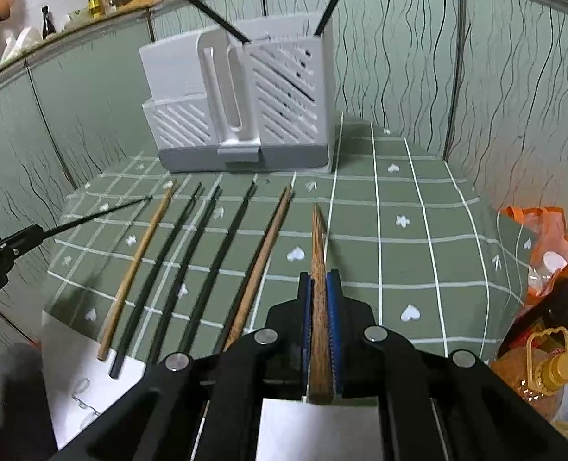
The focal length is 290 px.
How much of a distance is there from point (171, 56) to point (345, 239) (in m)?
0.294

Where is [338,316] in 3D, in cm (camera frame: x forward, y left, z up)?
(9.2, -1.8, -2.9)

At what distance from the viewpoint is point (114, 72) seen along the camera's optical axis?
663 mm

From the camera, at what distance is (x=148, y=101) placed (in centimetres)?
32.4

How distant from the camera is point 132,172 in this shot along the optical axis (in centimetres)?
41.1

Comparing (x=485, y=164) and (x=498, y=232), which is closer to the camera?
(x=498, y=232)

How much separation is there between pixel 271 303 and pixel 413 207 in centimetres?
17.4

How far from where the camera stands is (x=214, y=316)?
0.721 ft

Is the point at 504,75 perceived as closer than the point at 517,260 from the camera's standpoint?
No

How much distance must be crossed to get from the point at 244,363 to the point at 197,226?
24.4 centimetres

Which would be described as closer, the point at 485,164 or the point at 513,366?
the point at 513,366

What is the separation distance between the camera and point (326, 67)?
251mm

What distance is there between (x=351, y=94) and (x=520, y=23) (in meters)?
0.433

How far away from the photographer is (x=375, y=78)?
547 mm

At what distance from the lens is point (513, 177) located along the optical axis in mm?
506

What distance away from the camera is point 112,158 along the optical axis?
773 mm

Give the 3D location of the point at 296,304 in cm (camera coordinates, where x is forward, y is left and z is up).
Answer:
(10.1, -0.4, -2.7)

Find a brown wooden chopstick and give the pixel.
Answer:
(318, 251)
